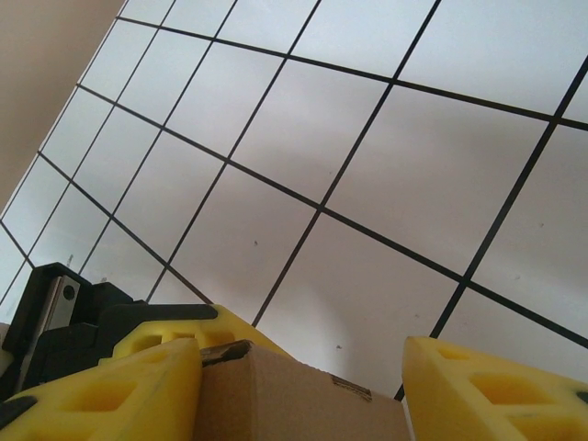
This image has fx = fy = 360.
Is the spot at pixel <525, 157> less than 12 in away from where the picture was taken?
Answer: yes
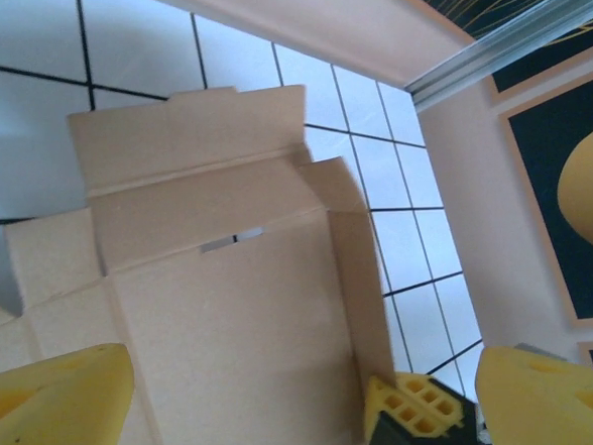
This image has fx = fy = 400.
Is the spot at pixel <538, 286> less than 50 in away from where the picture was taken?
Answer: yes
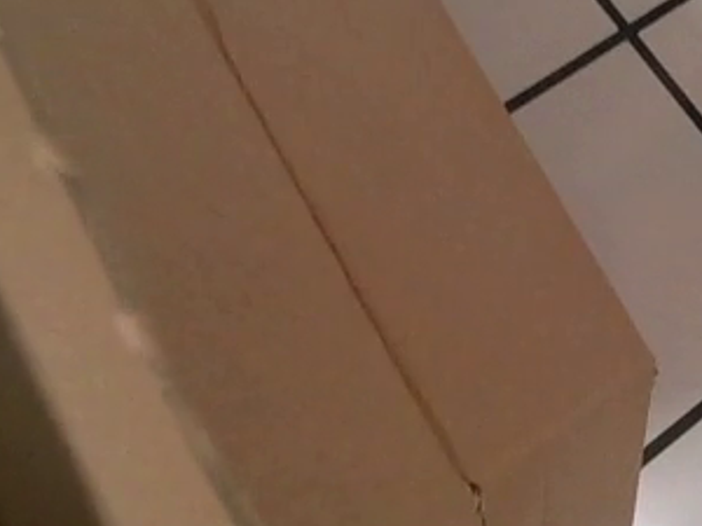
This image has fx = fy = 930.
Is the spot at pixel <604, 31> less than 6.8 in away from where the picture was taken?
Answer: no
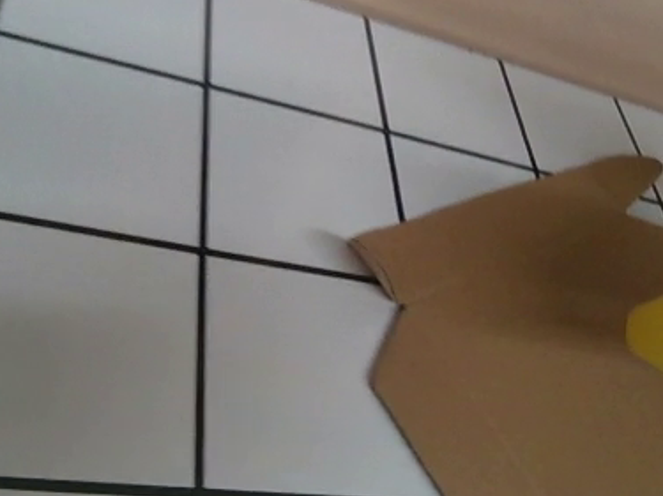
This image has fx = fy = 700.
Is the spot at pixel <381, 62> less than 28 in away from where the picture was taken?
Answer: yes
